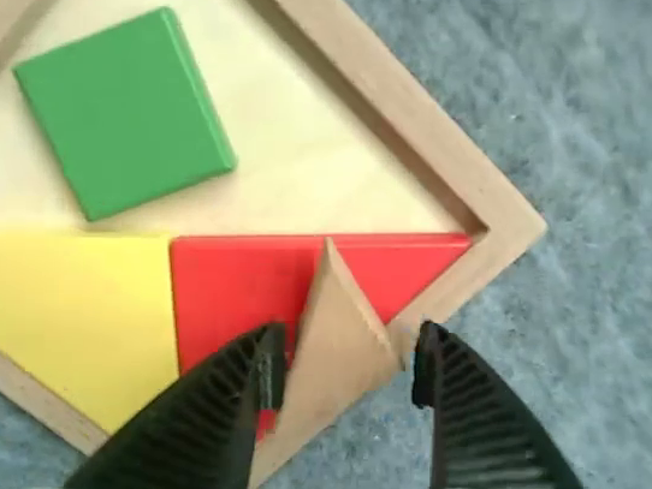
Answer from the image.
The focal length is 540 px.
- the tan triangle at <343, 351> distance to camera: 12.2 cm.
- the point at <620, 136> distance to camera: 12.6 cm.
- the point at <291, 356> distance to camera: 13.1 cm.
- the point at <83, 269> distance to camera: 12.3 cm.
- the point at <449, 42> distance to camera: 12.1 cm.
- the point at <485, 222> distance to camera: 12.3 cm.
